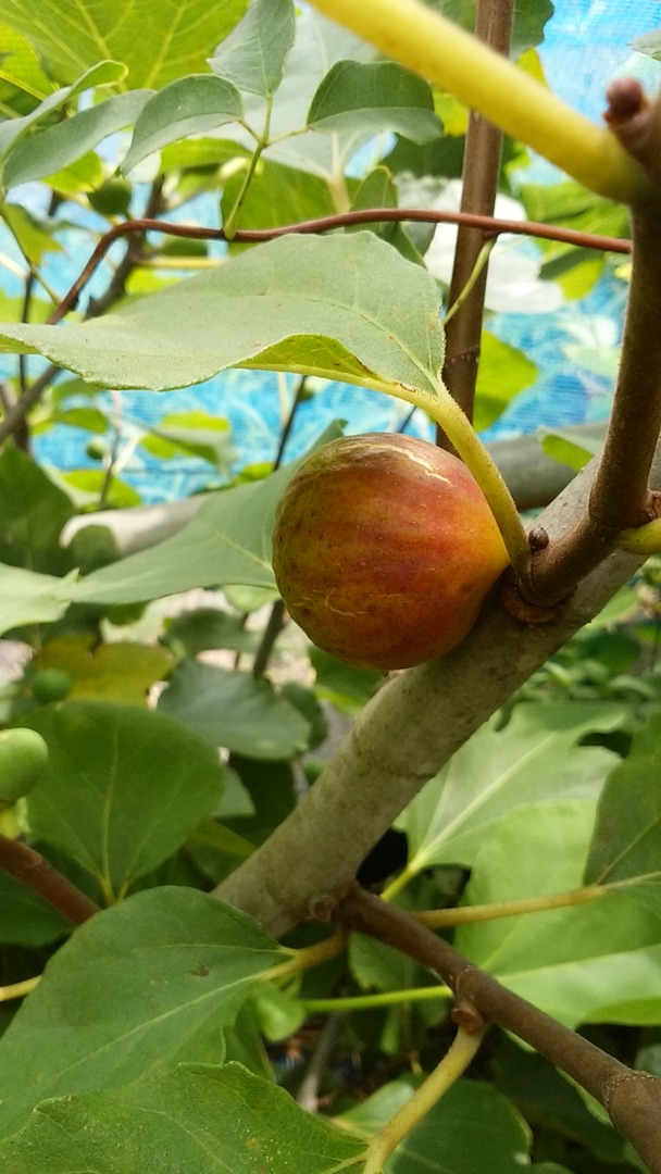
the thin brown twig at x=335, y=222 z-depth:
29 cm
